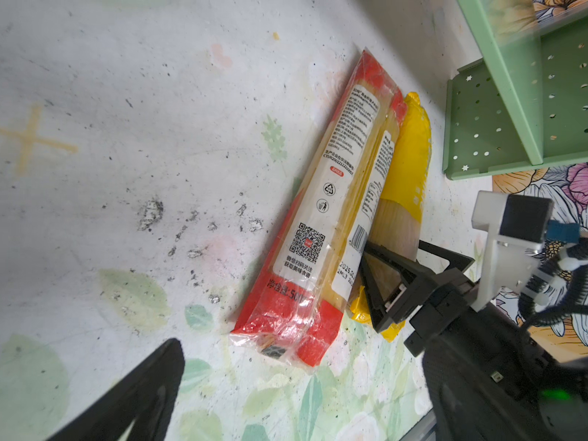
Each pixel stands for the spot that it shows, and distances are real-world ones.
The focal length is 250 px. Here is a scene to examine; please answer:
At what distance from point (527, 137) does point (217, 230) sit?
0.347 meters

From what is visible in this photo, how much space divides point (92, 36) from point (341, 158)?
0.577 ft

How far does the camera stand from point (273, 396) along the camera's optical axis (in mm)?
202

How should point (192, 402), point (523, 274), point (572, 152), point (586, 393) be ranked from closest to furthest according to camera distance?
point (586, 393) → point (192, 402) → point (523, 274) → point (572, 152)

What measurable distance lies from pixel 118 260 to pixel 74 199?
0.036 m

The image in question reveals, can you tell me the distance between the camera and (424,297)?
0.190 m

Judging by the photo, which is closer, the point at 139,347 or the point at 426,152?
the point at 139,347

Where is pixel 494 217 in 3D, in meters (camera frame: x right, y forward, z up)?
(0.160, 0.189, 0.002)

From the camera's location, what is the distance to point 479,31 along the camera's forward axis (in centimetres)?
17.1

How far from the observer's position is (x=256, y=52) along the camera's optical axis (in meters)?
0.197

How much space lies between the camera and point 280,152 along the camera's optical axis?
0.210m

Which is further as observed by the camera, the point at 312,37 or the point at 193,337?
the point at 312,37

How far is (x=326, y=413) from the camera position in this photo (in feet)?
0.772

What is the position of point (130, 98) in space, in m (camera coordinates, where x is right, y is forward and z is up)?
(-0.094, 0.146, 0.066)

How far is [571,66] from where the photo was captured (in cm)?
31.3

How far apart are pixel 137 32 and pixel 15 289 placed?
0.141 meters

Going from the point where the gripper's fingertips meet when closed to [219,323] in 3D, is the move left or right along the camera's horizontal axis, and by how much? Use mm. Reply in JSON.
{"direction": "left", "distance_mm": 55}

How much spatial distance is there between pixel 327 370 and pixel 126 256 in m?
0.193

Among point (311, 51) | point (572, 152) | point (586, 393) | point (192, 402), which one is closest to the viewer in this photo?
point (586, 393)

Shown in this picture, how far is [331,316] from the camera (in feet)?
0.644

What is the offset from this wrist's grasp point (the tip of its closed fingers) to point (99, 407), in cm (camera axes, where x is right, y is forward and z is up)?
(-5.3, -2.9, 0.4)

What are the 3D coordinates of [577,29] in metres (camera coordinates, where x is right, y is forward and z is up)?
(0.391, 0.315, 0.245)

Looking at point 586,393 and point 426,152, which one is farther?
point 426,152

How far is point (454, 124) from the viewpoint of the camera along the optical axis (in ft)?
1.376

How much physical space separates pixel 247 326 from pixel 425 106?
0.396 meters

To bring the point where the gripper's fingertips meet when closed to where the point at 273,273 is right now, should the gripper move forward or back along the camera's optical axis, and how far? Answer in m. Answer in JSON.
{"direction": "forward", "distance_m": 0.088}

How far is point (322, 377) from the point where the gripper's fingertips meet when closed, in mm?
166
